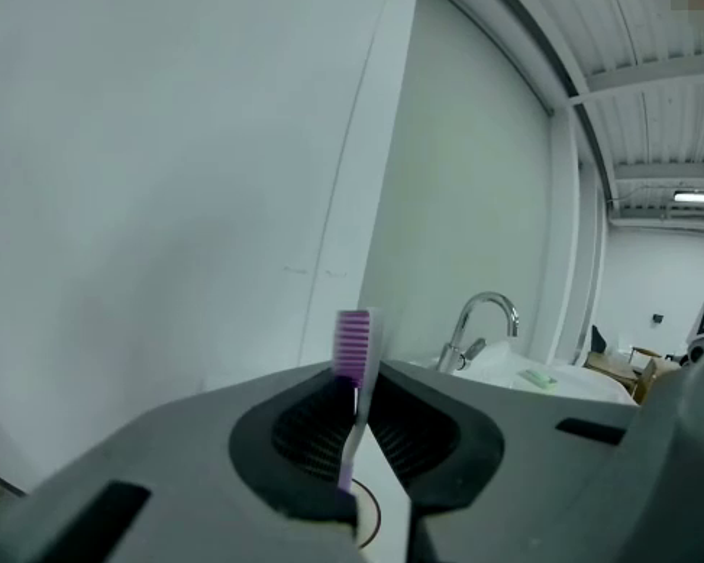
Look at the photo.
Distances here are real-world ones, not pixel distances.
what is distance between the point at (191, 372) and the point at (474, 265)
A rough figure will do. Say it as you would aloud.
Ninety-one centimetres.
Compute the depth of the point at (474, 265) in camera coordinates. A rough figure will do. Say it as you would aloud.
Seventy-nine centimetres.
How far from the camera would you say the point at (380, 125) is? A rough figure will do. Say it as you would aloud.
Thirty-six centimetres.
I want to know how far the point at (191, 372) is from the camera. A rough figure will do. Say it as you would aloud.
Thirty-one centimetres.
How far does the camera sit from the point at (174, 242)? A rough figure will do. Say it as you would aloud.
Twenty-seven centimetres.
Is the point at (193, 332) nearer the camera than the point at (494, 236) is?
Yep.
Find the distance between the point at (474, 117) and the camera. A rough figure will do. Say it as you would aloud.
Sixty-eight centimetres.
